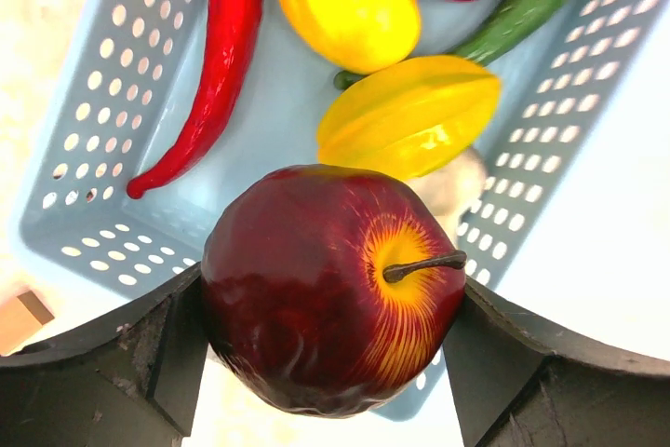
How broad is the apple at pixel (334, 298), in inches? It's about 2.7 in across.
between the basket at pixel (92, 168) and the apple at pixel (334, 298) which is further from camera I'd go with the basket.
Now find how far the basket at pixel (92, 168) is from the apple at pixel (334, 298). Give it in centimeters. 17.5 cm or so.
